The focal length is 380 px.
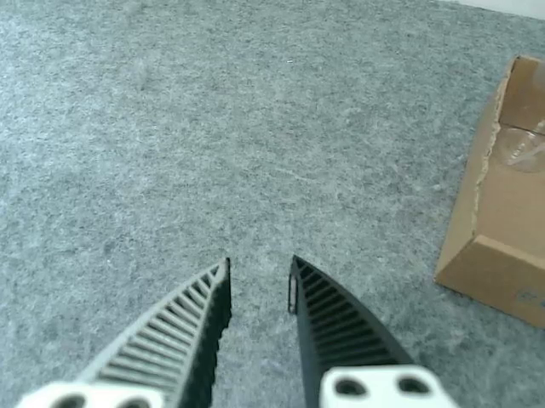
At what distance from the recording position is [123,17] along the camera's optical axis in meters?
0.28

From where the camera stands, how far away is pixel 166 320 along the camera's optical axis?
3.84 inches

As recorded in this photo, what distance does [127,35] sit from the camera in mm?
277

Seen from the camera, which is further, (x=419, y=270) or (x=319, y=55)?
(x=319, y=55)

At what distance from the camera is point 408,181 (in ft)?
0.72

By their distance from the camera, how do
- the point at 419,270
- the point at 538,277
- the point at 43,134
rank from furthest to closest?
the point at 43,134 > the point at 419,270 > the point at 538,277

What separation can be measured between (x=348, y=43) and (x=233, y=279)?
18.3 cm

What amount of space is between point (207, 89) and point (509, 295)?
20.7 centimetres

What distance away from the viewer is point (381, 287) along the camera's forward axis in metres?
0.20

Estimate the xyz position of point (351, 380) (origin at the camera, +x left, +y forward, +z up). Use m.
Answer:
(-0.016, 0.075, -0.034)

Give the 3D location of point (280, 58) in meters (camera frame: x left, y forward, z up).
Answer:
(-0.007, 0.264, 0.102)

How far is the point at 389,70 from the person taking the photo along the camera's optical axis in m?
0.26

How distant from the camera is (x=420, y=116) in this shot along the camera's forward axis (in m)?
0.24

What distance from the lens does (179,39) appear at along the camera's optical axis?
10.78 inches

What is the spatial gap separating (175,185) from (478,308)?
0.17 meters

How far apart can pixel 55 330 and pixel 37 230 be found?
57 millimetres

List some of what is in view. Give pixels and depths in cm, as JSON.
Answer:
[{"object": "box", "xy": [503, 230], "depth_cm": 21.3}]

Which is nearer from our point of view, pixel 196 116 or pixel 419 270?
pixel 419 270
